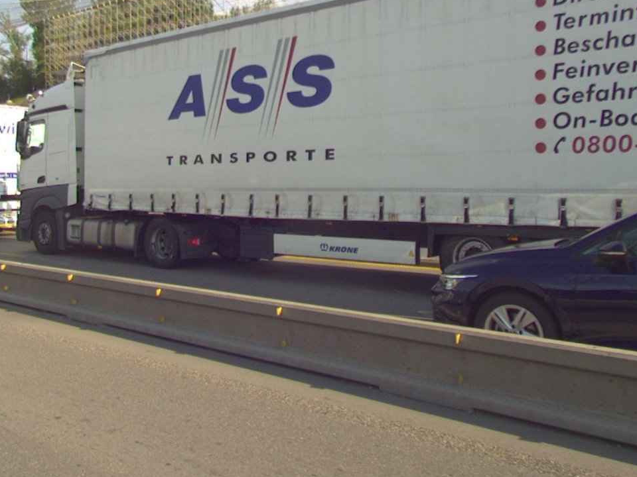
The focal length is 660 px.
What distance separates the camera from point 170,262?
11.2m

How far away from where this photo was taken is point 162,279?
33.5 feet

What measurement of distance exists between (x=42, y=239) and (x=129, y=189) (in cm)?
315

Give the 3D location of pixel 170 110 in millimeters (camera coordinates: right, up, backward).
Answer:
(-2560, 2143, -11062)

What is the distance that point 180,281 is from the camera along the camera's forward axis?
33.2 feet

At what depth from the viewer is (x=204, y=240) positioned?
36.9ft

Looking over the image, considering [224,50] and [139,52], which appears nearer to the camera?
[224,50]

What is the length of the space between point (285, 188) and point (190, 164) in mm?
2036

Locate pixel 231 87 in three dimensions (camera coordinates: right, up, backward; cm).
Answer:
(-139, 232, -1024)

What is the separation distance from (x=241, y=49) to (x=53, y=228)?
596 cm

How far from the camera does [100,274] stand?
1085 centimetres

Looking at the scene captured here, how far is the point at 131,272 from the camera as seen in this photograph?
10950 millimetres

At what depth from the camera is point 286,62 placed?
31.6ft

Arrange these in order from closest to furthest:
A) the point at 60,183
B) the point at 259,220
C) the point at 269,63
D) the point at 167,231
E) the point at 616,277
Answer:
the point at 616,277 < the point at 269,63 < the point at 259,220 < the point at 167,231 < the point at 60,183

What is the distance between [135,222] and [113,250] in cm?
67

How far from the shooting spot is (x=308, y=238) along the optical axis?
31.8ft

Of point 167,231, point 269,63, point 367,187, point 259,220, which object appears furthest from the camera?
point 167,231

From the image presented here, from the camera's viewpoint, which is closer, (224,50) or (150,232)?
(224,50)

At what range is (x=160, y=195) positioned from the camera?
11.2 metres

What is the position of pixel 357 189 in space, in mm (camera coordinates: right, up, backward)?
(504, 646, -9082)

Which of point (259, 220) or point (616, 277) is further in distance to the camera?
point (259, 220)

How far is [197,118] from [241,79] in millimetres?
1108

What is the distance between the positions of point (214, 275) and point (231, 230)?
103cm
